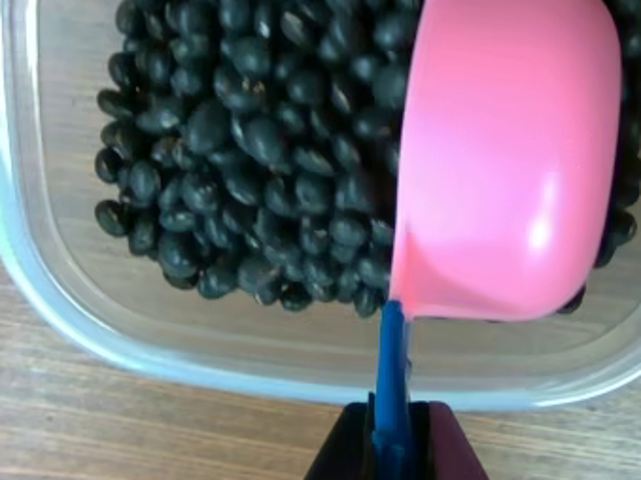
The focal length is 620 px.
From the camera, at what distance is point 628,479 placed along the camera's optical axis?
0.229 metres

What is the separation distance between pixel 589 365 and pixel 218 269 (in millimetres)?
91

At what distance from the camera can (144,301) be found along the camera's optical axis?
0.748 ft

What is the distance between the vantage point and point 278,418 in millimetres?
238

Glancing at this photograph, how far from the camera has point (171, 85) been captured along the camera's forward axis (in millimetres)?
150

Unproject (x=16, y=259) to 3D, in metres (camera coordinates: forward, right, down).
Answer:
(0.142, -0.065, 0.004)

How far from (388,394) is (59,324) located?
90 mm

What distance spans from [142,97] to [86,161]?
0.066m

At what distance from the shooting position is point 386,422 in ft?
0.264

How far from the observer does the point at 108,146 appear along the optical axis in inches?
6.27

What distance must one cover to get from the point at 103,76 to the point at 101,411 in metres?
0.126

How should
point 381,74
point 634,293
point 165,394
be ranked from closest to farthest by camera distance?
point 381,74 → point 634,293 → point 165,394

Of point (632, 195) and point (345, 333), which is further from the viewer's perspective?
point (345, 333)

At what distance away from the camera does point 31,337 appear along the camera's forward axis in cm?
23.9

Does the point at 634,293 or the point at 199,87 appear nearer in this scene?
the point at 199,87

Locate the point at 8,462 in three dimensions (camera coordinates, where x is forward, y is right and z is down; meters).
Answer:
(0.260, -0.121, 0.086)

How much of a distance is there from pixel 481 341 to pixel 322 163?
0.109 meters

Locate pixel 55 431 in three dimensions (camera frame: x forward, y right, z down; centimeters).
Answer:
(25.3, -10.0, 7.3)

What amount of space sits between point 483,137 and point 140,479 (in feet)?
0.689

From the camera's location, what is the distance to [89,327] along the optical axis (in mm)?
146

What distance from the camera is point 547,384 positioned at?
14.0cm

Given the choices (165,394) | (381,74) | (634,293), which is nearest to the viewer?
(381,74)

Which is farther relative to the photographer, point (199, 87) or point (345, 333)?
point (345, 333)
